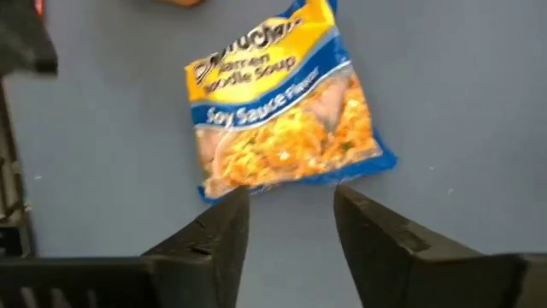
- Tell me the distance from the viewpoint to the spot at pixel column 223, row 40. Give it in mm. Use a full sentence.
- The camera depth at the spot at pixel column 223, row 40 is 247mm.
- distance the spot at pixel column 230, row 13 and the spot at pixel column 119, row 205
Give it in mm. Use a full sentence.
- Between the spot at pixel column 230, row 13 and the spot at pixel column 119, row 205, the distance is 206mm.
- How far off is the spot at pixel column 296, row 173 from whoever took this picture? Give it in mm. Use a full sentence.
- The camera is separated from the spot at pixel column 296, row 173 by 163mm.
- Find out if the spot at pixel column 230, row 13 is farther than 110mm from the camera
True or false?
- true
- camera to the spot at pixel column 34, row 100 distance pls
Give it in mm. Use a full sentence.
- In this image, the depth of the spot at pixel column 34, row 100 is roughly 365mm.
- Which one is deeper in the image, the spot at pixel column 379, row 109 or the spot at pixel column 119, row 205? Use a full sentence.
- Of the spot at pixel column 119, row 205 and the spot at pixel column 379, row 109, the more distant from the viewpoint is the spot at pixel column 119, row 205.
- Depth reading at the spot at pixel column 202, row 250? Give it in mm. Use a full sentence.
- Seen from the camera, the spot at pixel column 202, row 250 lies at a depth of 60mm.
